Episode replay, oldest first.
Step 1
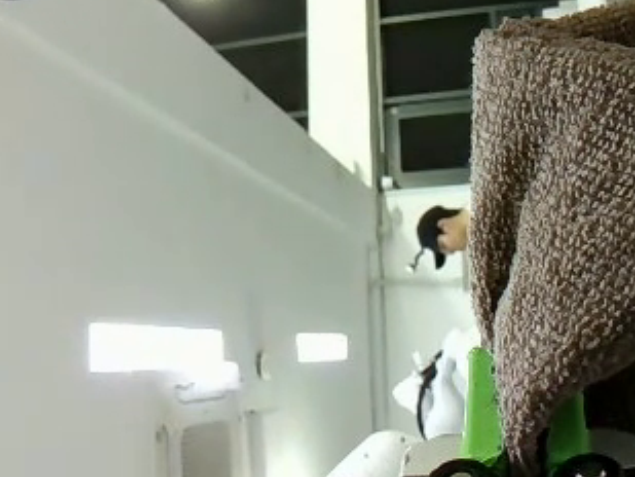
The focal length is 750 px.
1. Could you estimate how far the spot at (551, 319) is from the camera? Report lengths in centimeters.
about 11 cm
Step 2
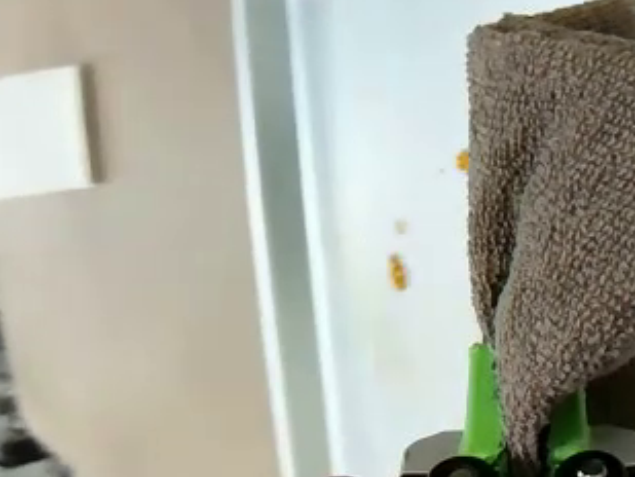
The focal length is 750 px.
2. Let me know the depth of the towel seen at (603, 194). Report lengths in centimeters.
about 11 cm
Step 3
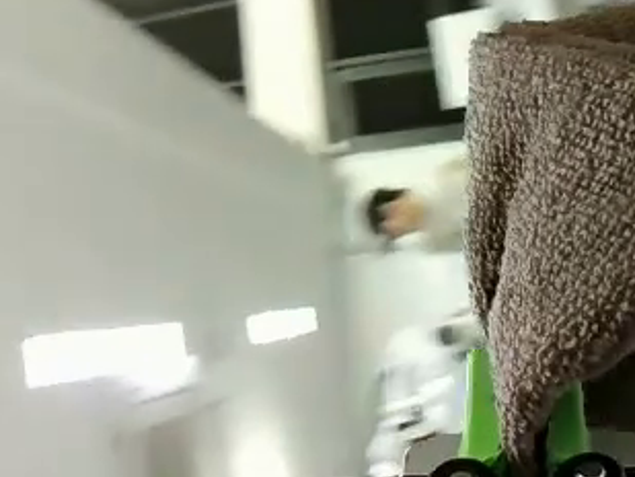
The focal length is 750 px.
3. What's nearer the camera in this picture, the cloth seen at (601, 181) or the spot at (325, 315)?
the cloth seen at (601, 181)
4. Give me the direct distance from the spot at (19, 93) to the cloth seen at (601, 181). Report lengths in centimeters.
about 270 cm
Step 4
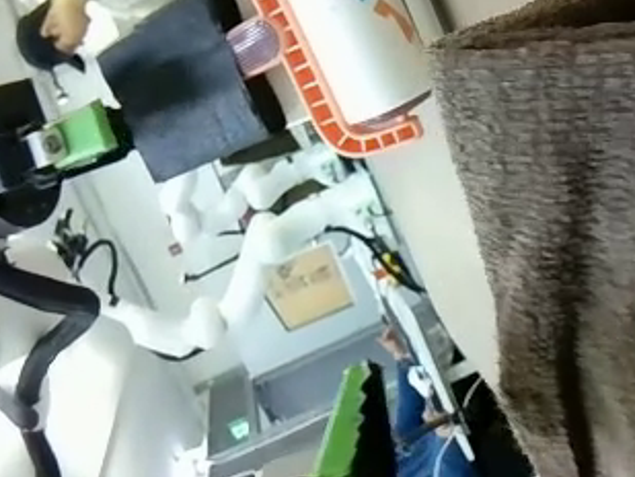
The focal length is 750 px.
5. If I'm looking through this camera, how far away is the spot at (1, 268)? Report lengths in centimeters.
about 40 cm
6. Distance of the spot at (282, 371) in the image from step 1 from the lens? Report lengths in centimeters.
about 419 cm
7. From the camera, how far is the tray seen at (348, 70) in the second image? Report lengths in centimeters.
about 35 cm
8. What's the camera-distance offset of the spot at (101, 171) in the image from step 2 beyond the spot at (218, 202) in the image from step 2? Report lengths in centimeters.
about 15 cm
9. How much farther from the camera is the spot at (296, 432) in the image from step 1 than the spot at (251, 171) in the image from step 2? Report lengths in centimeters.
392 cm
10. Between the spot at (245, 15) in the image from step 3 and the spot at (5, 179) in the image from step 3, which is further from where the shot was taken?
the spot at (245, 15) in the image from step 3
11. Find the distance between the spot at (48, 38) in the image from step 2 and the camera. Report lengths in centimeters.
about 69 cm
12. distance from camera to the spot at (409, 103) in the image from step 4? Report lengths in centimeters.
about 30 cm
